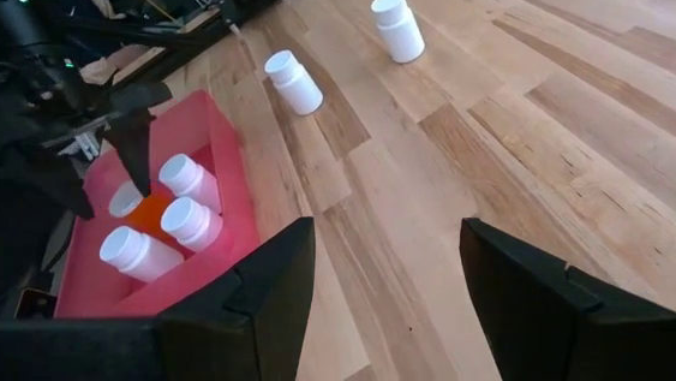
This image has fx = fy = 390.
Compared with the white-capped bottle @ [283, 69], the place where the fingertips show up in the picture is lower.
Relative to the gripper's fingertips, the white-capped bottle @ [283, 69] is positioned 9 cm left, 0 cm up and 34 cm forward.
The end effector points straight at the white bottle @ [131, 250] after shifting 22 cm left and 15 cm down.
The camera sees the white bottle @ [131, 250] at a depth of 36 cm.
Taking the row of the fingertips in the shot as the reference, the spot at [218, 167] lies above it.
